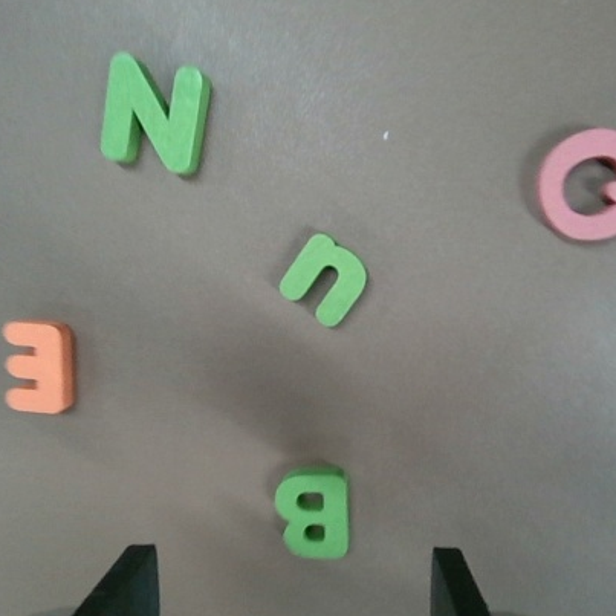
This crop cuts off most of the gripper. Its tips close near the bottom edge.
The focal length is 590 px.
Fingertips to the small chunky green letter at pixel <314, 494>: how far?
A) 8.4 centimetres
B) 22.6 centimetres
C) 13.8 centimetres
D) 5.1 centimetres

D

